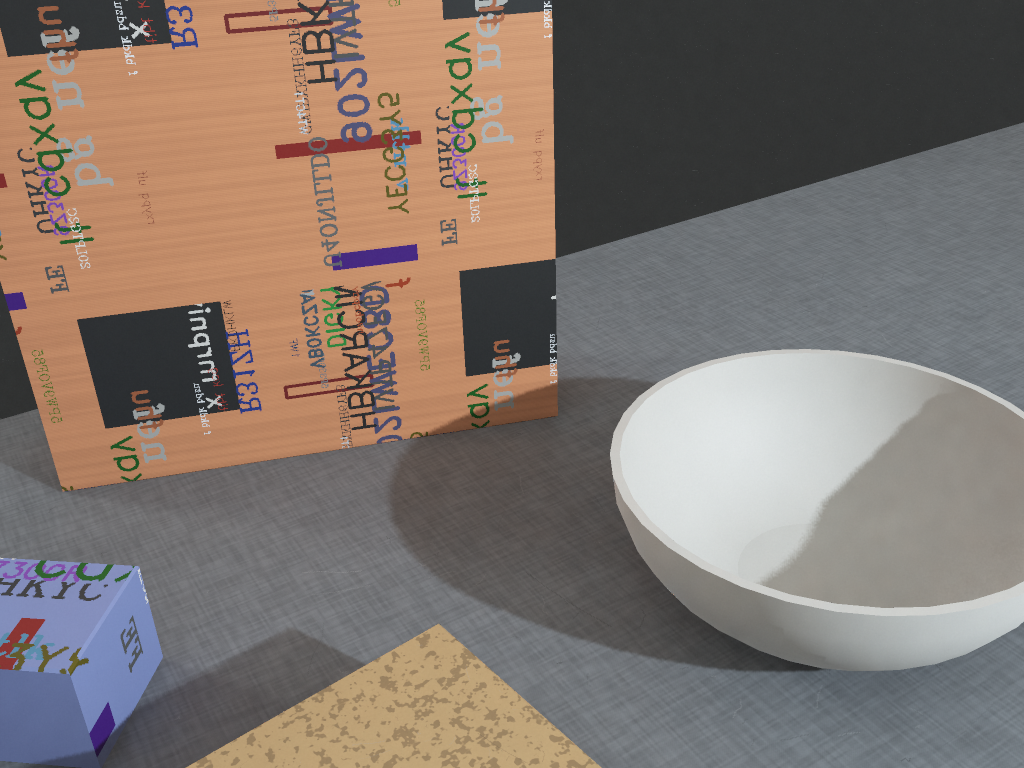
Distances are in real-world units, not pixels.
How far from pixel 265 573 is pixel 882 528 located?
0.209 metres

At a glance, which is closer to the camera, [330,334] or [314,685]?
[314,685]

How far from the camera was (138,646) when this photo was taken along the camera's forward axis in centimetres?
32.1

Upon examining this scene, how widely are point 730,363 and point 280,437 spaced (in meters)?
0.173

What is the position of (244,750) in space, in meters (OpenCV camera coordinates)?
(-0.065, 0.088, 0.265)

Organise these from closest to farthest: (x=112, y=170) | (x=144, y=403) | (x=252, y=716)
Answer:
(x=252, y=716)
(x=112, y=170)
(x=144, y=403)

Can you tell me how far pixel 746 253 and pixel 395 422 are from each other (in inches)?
9.55

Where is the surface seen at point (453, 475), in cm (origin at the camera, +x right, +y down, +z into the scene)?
(-2.2, 3.5, 41.7)

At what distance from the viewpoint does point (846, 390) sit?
390 mm

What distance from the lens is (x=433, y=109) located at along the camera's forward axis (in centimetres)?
37.5

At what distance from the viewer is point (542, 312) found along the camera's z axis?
0.424m

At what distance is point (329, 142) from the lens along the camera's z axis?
37.3cm

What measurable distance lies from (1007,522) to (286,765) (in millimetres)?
231

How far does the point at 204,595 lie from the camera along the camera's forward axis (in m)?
0.362

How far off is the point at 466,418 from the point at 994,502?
19.5 centimetres

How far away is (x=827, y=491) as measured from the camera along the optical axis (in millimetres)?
387

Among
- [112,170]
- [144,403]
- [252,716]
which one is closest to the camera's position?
[252,716]

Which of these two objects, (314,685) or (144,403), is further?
(144,403)

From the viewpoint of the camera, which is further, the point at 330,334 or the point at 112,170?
the point at 330,334

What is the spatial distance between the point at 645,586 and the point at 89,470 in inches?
8.35

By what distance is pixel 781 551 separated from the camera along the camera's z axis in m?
0.366

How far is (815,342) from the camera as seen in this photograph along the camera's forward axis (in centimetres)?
49.7

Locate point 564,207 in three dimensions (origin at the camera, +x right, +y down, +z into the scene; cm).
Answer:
(11.7, -39.2, 244.2)
